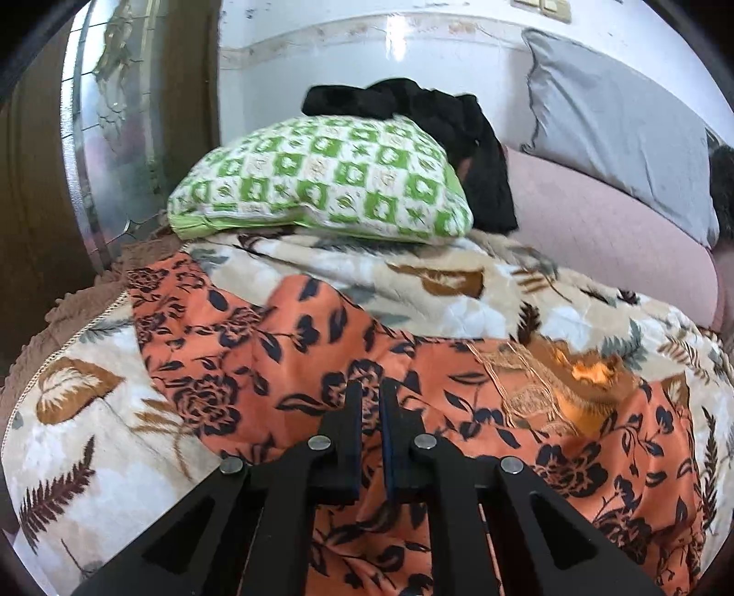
Query: Which has the larger depth value, the black garment at pixel (441,124) or the green checked pillow at pixel (321,184)?
Result: the black garment
Query: Which has the larger depth value, the spot at (286,524) or the spot at (211,357)?
Result: the spot at (211,357)
Query: Which has the larger depth value, the spot at (477,244) or the spot at (596,416)?
Result: the spot at (477,244)
Query: Which has the larger depth value, the spot at (134,406) or the spot at (187,309)?
Result: the spot at (187,309)
Query: Range to the spot at (499,451)?
Result: 17.2 cm
